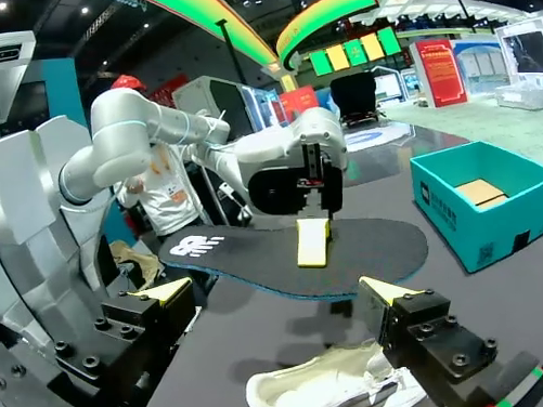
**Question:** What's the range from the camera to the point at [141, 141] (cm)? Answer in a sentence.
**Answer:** The point at [141, 141] sits 38.4 centimeters from the camera.

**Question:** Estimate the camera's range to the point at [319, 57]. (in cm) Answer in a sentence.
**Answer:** The range from the camera to the point at [319, 57] is 651.8 centimeters.

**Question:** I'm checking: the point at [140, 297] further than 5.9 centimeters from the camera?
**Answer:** Yes.

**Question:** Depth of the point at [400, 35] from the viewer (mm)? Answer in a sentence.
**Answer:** The camera sees the point at [400, 35] at a depth of 5252 millimeters.

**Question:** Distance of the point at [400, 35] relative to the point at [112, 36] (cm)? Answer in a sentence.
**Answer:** The distance from the point at [112, 36] to the point at [400, 35] is 880.1 centimeters.

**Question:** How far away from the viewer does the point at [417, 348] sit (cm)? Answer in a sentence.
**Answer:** Measured from the camera, the point at [417, 348] is 5.2 centimeters away.

